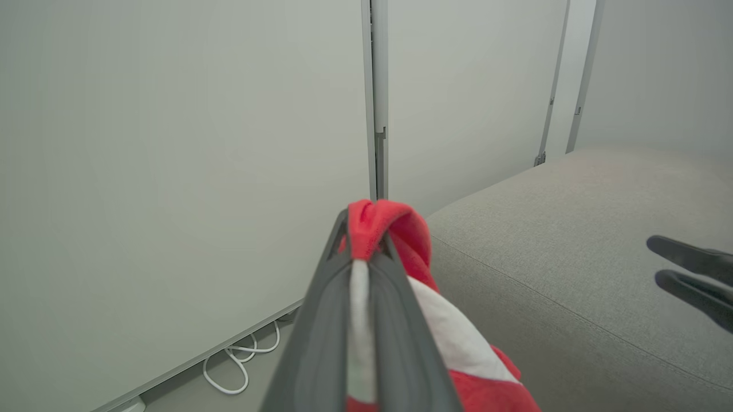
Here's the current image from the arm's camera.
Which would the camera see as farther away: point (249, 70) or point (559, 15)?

Point (559, 15).

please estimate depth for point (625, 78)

40.6 in.

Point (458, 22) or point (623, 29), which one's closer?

Point (458, 22).

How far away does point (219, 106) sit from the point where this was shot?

20.4 in.

